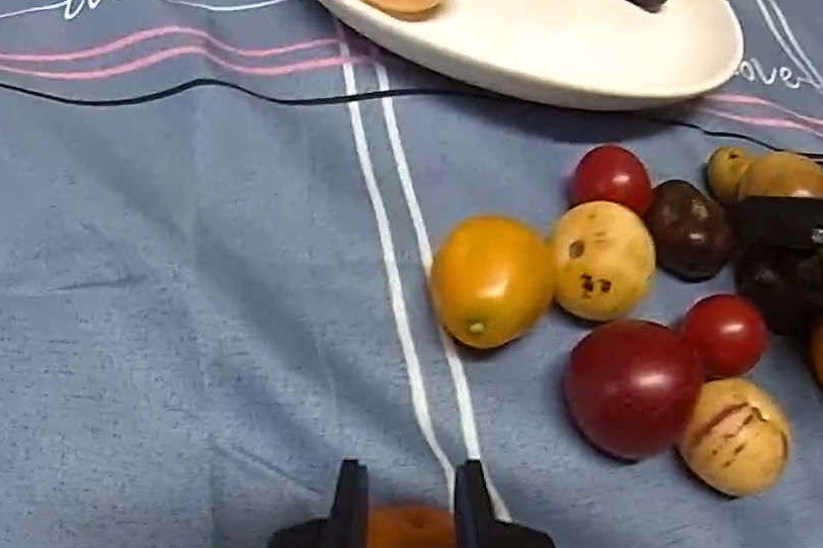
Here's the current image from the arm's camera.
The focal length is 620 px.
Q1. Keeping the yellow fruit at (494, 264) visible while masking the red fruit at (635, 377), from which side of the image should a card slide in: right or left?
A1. right

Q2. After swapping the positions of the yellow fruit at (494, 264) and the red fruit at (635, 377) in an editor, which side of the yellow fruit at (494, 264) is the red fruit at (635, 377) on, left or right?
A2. left

